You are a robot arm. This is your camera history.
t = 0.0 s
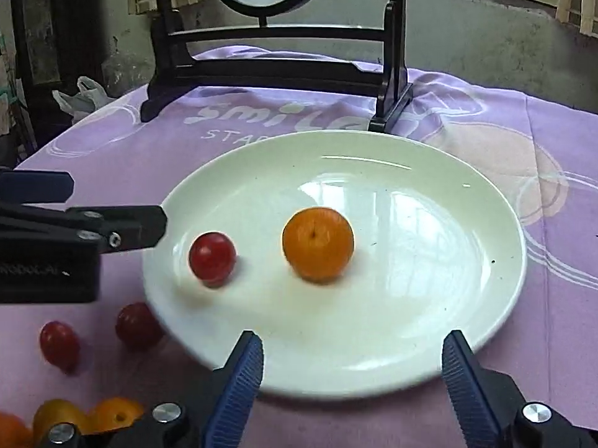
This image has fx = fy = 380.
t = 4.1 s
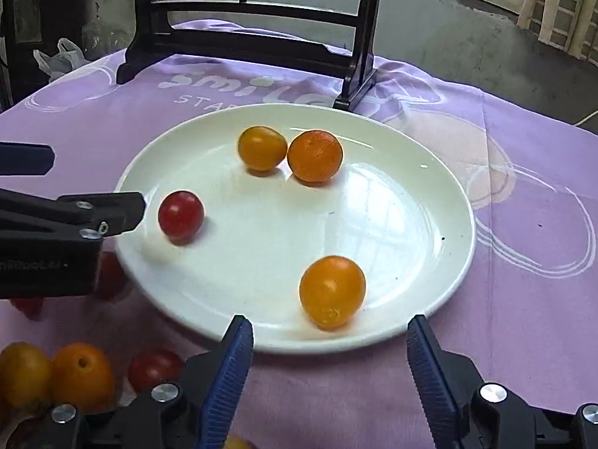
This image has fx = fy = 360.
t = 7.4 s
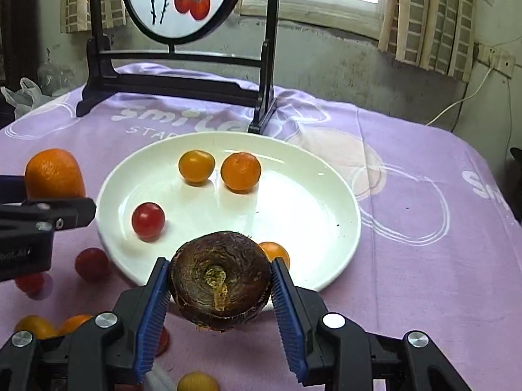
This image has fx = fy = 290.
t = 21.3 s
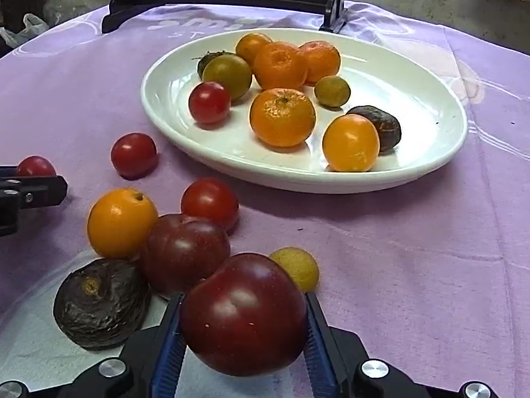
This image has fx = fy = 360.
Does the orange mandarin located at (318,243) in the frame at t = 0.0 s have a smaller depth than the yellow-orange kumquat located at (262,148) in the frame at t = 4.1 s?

Yes.

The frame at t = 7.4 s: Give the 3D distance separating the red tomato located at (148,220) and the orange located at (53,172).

0.111 m.

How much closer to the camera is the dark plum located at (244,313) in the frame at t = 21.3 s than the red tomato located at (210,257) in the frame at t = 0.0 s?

0.126 m.

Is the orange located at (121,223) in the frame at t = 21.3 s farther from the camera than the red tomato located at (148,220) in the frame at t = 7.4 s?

No.

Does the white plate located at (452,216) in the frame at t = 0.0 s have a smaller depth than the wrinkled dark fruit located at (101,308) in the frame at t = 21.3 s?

No.

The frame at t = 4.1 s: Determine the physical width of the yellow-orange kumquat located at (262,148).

0.040 m.

